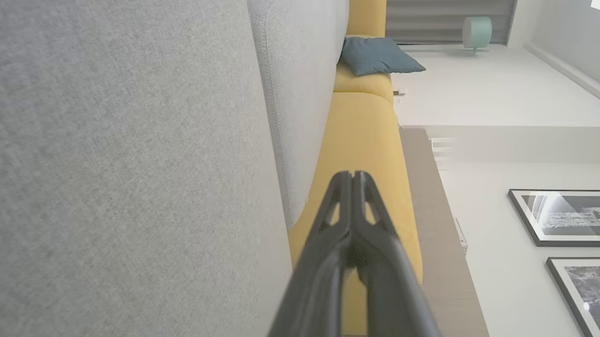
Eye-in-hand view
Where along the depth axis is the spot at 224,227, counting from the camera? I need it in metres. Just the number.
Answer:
0.308
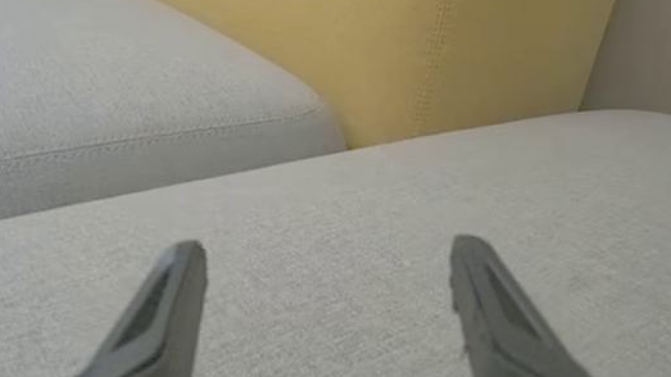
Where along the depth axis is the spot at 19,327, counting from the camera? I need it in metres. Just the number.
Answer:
0.216
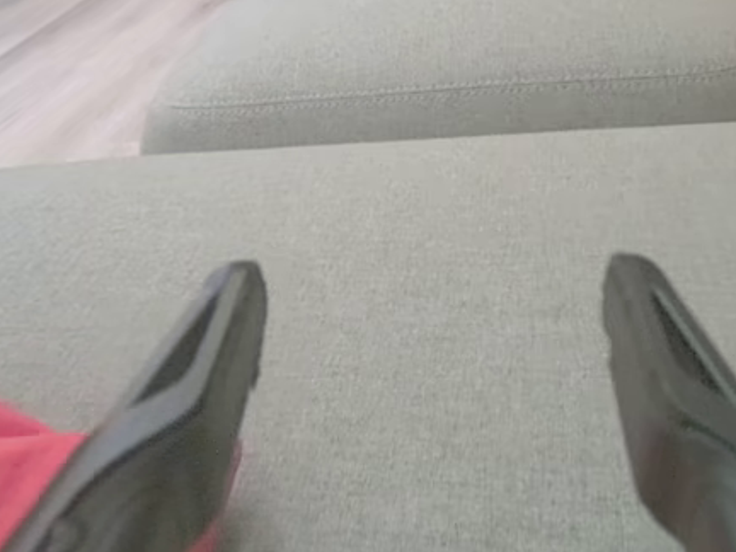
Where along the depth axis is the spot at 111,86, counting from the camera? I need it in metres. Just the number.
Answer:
1.763
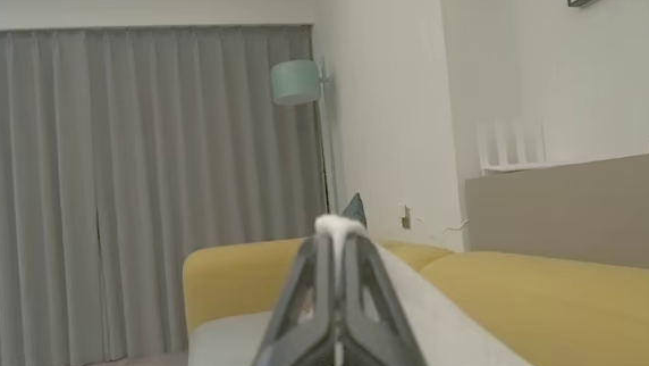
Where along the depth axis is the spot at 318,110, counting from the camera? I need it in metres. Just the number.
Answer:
3.849
